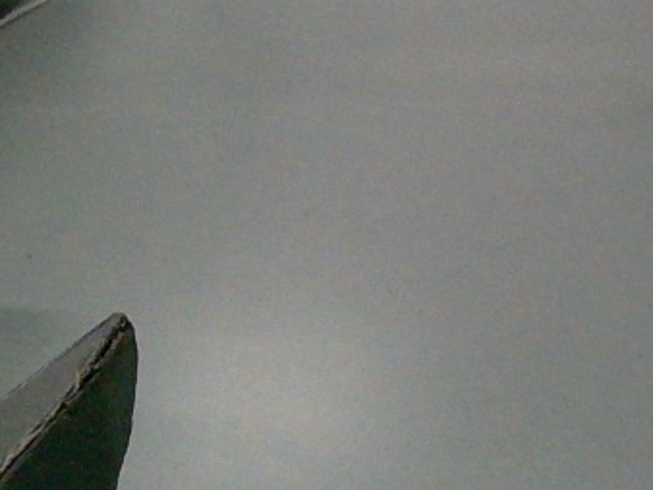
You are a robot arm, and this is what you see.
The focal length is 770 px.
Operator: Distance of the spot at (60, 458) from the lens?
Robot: Roughly 83 mm
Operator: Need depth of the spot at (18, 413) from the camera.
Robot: Roughly 81 mm
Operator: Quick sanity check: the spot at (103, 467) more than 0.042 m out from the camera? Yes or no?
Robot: Yes
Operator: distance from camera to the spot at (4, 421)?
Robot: Roughly 80 mm
